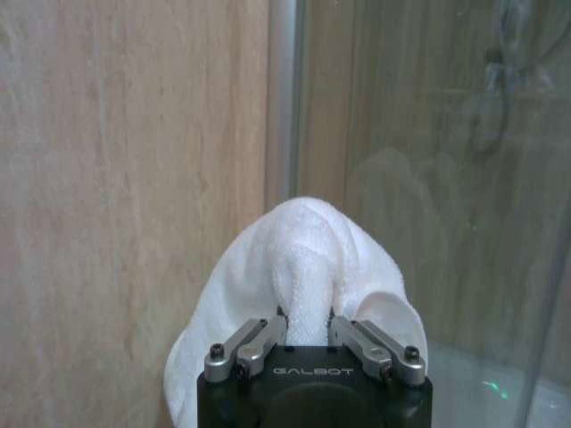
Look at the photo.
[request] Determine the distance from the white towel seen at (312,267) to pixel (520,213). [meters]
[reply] Approx. 0.321 m.
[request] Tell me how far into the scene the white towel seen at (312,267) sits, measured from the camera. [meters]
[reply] Approx. 0.168 m.
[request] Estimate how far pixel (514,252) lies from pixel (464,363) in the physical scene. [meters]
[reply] Approx. 0.133 m.
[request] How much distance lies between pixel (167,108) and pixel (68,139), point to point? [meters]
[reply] Approx. 0.089 m.
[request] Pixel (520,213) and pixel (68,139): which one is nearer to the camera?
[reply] Pixel (68,139).
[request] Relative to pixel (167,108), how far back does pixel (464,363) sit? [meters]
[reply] Approx. 0.124 m.
